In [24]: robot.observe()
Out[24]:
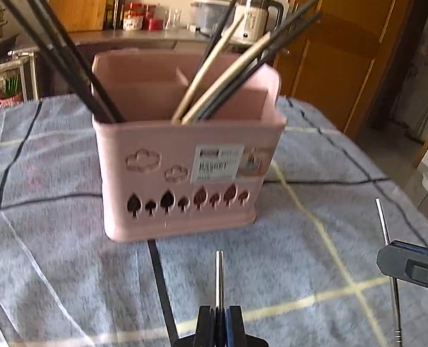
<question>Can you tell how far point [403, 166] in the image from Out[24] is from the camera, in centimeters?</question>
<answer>233.4</answer>
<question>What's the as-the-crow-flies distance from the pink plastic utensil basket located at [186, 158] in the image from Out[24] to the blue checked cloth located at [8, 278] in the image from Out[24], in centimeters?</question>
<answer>17.6</answer>
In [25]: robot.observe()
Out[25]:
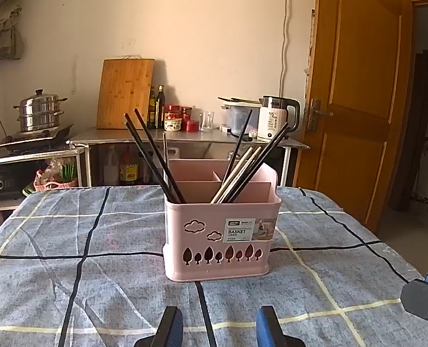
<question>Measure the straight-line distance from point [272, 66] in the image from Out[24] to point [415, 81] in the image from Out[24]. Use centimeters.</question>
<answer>258.5</answer>
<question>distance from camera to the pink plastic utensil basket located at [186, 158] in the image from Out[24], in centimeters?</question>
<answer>20.9</answer>
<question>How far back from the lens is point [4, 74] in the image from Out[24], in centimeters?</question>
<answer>92.8</answer>
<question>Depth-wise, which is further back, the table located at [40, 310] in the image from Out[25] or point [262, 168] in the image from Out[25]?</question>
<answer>point [262, 168] in the image from Out[25]</answer>
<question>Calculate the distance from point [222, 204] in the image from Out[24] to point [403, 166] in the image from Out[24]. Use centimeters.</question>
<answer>276.6</answer>
